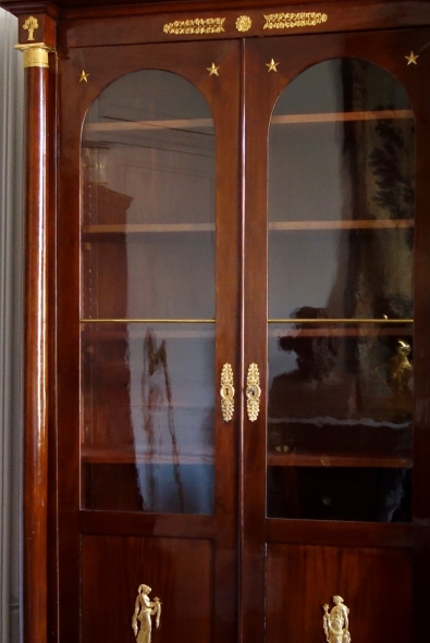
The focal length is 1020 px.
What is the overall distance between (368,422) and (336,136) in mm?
737

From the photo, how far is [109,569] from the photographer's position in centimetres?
273

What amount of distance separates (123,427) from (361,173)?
0.92m

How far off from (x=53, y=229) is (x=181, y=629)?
1.12 meters

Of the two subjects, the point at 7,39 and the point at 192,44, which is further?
the point at 7,39

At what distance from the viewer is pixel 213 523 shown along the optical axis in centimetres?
264

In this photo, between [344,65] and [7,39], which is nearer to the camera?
[344,65]

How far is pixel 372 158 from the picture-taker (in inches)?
103

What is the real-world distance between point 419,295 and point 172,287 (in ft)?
2.14

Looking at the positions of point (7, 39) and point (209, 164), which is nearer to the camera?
point (209, 164)

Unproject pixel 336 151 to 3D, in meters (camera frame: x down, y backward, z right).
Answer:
(-0.44, -2.64, 0.31)

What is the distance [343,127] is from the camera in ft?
8.63

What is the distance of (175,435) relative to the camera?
270cm

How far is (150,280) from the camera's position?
276 cm

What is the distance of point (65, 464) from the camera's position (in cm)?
276

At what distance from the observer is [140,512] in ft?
8.89

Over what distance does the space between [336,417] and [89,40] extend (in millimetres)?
1200

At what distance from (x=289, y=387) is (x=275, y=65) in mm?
824

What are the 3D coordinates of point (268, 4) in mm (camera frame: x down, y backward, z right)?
(-806, -2645, 137)

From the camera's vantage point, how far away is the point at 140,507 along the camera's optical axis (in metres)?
2.73

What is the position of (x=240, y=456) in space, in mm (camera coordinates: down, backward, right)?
(349, -2627, 65)
